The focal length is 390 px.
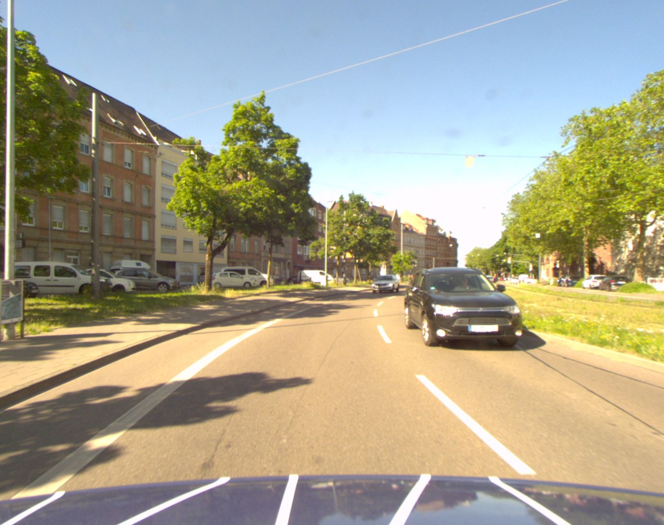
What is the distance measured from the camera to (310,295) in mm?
27300

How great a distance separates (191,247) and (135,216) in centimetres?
891

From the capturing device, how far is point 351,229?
44.7 m

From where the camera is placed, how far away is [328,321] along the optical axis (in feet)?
44.8

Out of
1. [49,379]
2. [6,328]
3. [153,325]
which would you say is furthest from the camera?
[153,325]

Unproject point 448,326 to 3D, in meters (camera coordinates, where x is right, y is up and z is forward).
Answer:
(2.30, -1.32, 8.20)

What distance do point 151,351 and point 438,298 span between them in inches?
256

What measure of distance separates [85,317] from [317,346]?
8.24 m

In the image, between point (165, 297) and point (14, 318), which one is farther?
point (165, 297)

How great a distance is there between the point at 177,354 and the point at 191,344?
110cm

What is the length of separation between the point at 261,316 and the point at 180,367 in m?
9.48

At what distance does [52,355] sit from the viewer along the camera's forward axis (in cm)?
680

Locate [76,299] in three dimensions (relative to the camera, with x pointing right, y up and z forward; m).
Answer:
(-11.32, -1.63, 16.02)

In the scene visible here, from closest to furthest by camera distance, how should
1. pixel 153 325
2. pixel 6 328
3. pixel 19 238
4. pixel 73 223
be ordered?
pixel 6 328
pixel 153 325
pixel 19 238
pixel 73 223

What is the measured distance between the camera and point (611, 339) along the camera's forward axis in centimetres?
819

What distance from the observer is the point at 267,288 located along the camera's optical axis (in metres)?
29.3

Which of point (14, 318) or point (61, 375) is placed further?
point (14, 318)

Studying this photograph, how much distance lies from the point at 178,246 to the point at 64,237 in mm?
13648

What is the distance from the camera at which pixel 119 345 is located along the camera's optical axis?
7989mm

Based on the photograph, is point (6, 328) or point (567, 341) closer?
point (6, 328)

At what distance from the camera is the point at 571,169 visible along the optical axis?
4096 centimetres

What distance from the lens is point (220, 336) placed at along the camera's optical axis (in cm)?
1039

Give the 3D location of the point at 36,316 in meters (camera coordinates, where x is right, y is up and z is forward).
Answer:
(-9.49, -1.72, 11.49)
